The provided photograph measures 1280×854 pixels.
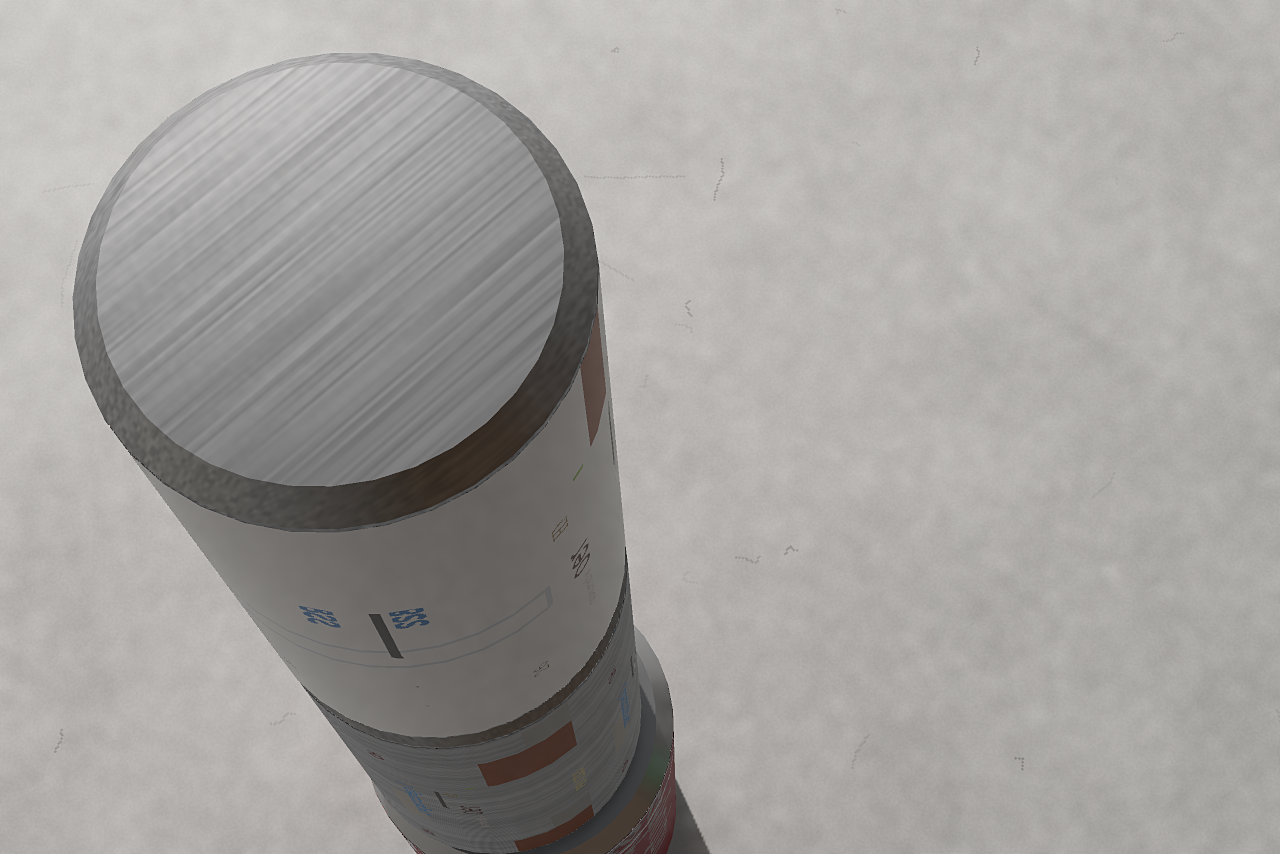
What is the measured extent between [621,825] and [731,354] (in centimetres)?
20.0

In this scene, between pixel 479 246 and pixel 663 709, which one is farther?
pixel 663 709

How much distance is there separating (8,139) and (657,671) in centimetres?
31.8

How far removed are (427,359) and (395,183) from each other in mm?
25

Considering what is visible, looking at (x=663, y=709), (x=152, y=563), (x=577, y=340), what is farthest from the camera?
(x=152, y=563)

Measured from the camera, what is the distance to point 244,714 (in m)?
0.590

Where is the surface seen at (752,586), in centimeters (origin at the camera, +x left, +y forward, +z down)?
(-3.4, 60.0, 4.8)

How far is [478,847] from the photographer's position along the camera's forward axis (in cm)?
45.2

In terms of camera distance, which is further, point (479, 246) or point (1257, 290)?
point (1257, 290)

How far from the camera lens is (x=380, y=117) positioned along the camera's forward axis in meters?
0.256

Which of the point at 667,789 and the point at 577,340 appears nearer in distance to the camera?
the point at 577,340

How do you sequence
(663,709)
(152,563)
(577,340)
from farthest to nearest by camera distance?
(152,563)
(663,709)
(577,340)

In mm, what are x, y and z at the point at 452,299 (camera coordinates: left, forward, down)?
(23, 246, -16)

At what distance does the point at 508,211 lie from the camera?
250 mm

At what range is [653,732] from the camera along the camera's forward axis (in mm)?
473

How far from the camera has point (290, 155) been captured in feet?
0.833

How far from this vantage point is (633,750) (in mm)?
462

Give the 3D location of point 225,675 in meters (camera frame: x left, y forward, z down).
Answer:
(0.123, 0.594, 0.073)

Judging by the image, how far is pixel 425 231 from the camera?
25.0 cm

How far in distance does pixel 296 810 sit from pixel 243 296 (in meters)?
0.359

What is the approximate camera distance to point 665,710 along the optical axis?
1.567 feet

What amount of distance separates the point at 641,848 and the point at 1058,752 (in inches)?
5.64
